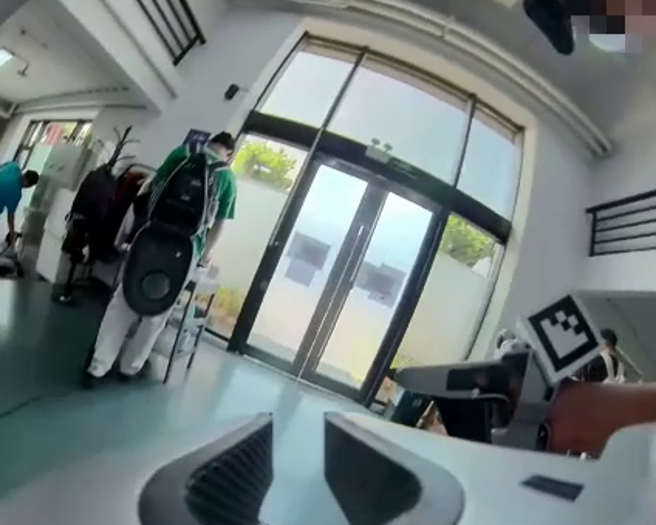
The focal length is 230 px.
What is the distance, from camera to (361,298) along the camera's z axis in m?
2.460

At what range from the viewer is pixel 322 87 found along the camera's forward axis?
277.2 cm

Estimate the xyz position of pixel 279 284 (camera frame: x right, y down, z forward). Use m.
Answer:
(-0.516, 0.225, 2.428)

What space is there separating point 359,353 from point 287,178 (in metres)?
2.097

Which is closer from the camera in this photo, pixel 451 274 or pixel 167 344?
pixel 167 344

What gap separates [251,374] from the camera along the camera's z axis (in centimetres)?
194.3

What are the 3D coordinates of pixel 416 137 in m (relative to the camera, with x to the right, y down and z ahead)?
(1.106, -1.563, 2.736)

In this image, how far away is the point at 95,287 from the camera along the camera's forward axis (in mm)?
1891

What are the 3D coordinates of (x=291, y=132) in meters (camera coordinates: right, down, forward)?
(-0.394, -1.537, 2.602)

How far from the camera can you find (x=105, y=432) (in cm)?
58.2

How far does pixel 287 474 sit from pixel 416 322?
2002 millimetres

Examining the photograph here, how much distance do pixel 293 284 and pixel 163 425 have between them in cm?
177.0

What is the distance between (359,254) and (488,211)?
171.5cm

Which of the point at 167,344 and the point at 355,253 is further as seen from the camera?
the point at 355,253

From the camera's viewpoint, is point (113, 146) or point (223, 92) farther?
point (223, 92)

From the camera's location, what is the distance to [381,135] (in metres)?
2.709

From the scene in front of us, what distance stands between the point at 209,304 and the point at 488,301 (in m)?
2.919

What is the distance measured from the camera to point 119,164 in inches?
74.74

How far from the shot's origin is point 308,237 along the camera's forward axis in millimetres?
2506

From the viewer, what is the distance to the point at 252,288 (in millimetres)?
2359

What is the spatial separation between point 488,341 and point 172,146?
4071 millimetres
